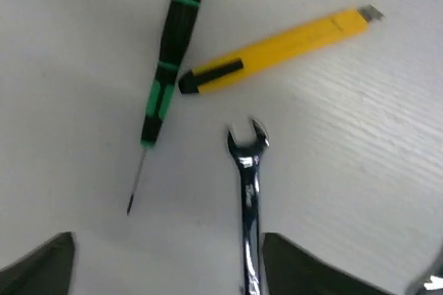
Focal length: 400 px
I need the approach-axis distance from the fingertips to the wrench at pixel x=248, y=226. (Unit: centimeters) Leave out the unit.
6.2
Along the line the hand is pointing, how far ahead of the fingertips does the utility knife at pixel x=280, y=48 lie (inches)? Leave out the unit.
4.6
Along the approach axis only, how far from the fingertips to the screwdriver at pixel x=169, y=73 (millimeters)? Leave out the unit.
116
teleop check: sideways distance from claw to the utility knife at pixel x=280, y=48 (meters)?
0.062 to the right
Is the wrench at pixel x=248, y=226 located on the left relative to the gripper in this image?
No.
